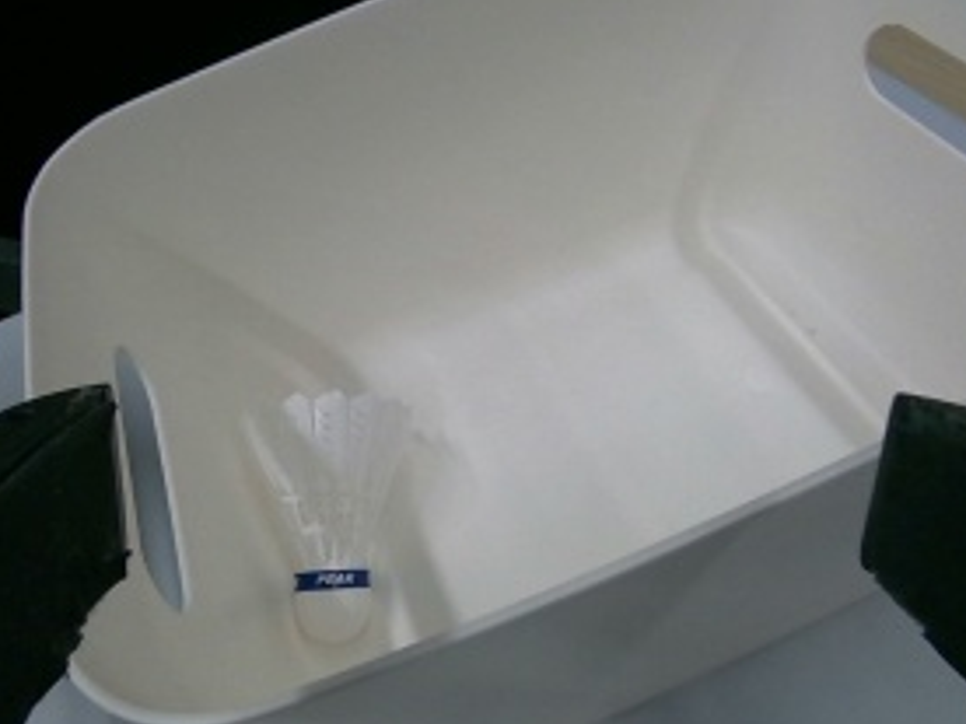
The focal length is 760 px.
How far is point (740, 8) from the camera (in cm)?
27.1
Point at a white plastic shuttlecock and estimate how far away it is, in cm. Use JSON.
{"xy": [330, 435], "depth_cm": 30.8}
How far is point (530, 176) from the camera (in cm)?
29.7
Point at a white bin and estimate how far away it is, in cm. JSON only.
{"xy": [558, 204], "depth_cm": 31.0}
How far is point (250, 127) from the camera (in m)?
0.239
